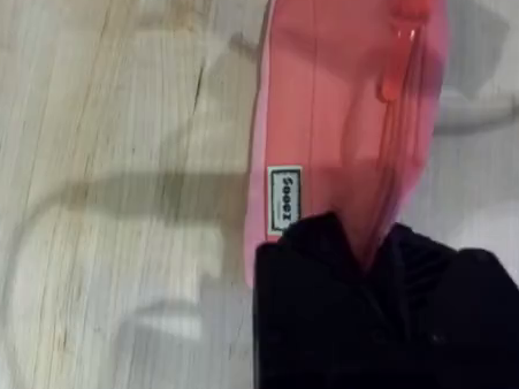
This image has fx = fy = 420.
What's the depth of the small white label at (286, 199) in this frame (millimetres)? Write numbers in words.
two hundred twenty-four millimetres
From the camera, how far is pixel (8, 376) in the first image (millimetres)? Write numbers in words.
two hundred forty-one millimetres
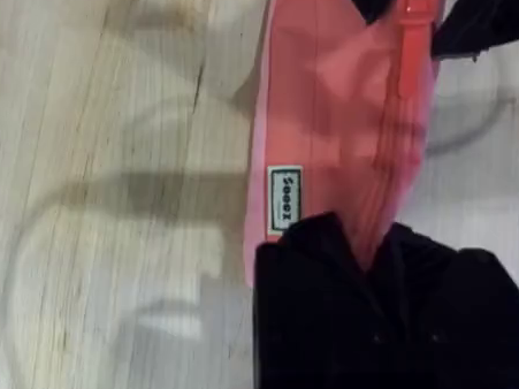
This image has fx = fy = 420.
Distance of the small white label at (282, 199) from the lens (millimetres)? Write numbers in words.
two hundred twenty-four millimetres
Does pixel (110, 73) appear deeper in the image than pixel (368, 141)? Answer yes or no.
yes
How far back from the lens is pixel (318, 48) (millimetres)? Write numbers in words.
two hundred twenty-three millimetres
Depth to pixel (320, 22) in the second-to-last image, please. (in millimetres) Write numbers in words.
two hundred sixteen millimetres
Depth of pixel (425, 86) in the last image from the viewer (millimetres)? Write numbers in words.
one hundred ninety-nine millimetres
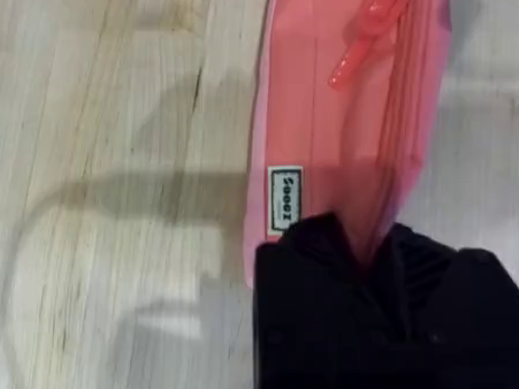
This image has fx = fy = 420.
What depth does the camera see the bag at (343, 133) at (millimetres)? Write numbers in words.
two hundred ten millimetres
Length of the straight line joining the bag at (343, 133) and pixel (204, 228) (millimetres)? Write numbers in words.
one hundred five millimetres
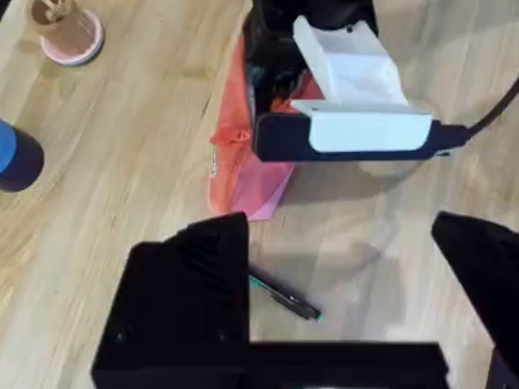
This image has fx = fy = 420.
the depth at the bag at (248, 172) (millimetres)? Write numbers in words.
four hundred ten millimetres
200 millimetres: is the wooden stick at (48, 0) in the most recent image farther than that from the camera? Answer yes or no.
yes
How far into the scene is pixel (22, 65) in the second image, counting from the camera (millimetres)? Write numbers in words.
two hundred fifty-eight millimetres
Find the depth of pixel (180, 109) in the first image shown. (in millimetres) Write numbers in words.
two hundred sixty-five millimetres
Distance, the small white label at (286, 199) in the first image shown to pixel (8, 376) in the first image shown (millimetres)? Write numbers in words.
one hundred ninety-two millimetres
